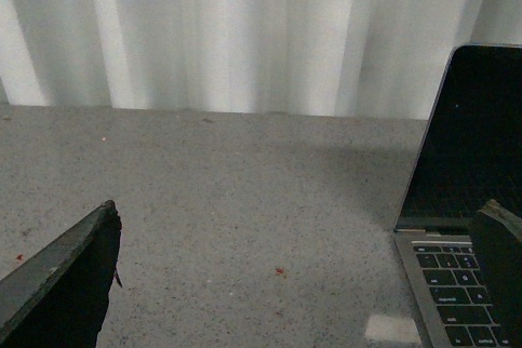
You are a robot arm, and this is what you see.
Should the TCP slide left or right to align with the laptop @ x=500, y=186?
Right, that's it.
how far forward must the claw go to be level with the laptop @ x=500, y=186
Close to 9 inches.
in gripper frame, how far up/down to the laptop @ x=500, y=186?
The gripper should go 7 inches down.
